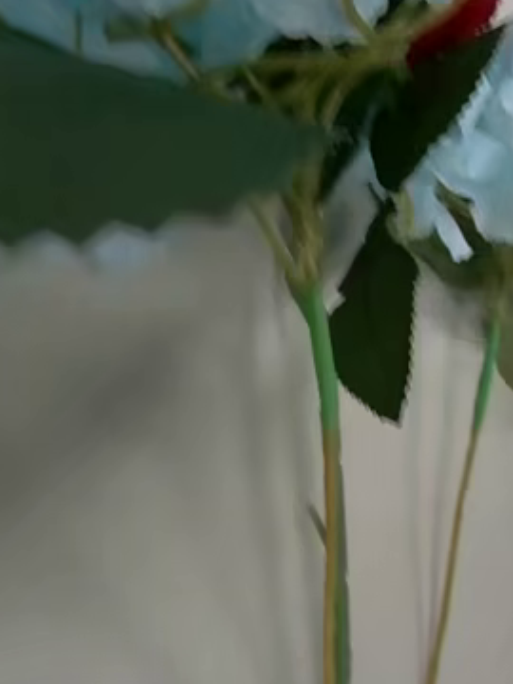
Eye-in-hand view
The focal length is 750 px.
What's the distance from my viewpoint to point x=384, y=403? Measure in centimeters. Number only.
17.4
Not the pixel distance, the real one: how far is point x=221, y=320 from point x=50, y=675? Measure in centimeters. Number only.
10.6
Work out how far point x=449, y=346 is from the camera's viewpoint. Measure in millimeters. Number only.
308
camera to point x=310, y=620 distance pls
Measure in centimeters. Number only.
22.2
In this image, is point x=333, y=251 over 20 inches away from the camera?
nope
